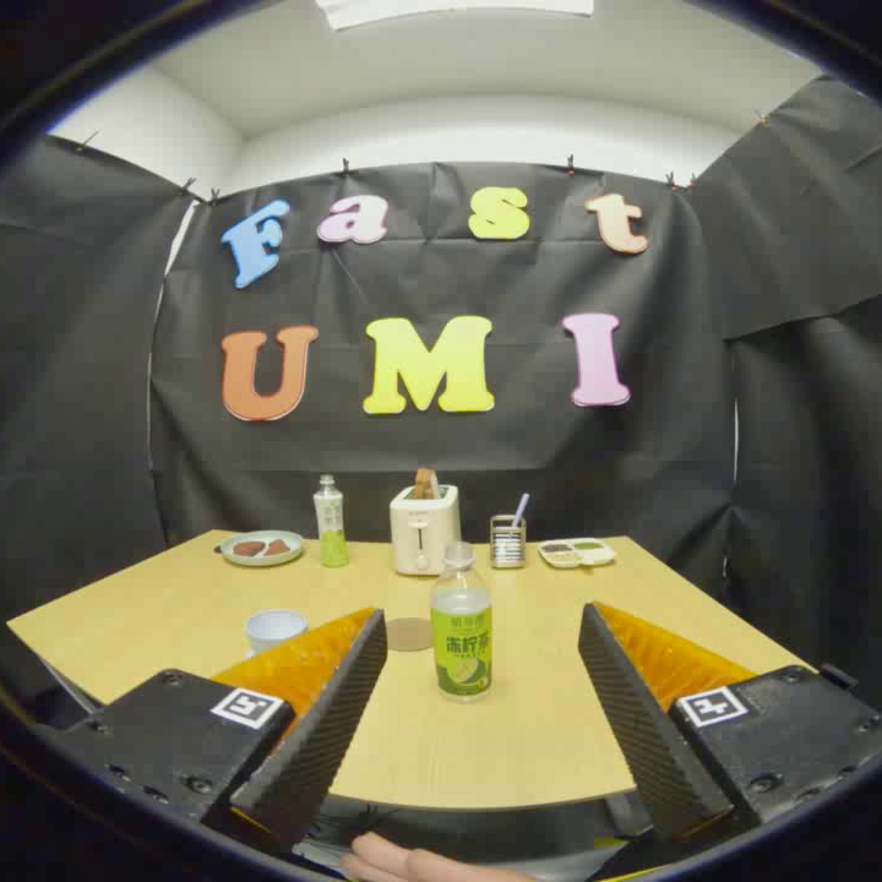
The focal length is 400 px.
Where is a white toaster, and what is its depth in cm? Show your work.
Location: (425, 528)
Opposite edges: (391, 532), (460, 528)
Span in pixels = √((460 - 391)² + (532 - 528)²) = 69 px
Actual span ≈ 12.8 cm
Depth = focal length · actual span / span in pixels = 400 · 12.8 / 69 = 74.2 cm
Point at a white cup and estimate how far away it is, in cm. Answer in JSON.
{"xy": [273, 631], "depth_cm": 34.2}
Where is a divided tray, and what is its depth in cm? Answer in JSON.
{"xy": [577, 553], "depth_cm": 77.8}
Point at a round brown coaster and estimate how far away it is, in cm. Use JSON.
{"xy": [409, 633], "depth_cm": 48.7}
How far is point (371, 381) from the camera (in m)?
1.006
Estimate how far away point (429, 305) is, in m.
1.022
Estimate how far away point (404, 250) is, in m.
1.010
